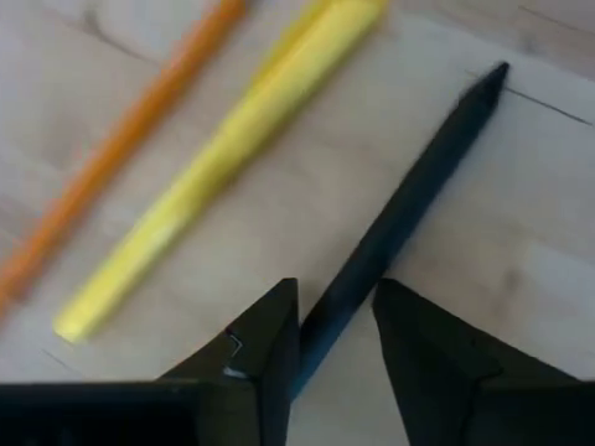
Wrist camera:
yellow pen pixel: (224,161)
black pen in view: yes
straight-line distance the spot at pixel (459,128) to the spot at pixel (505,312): 0.05 meters
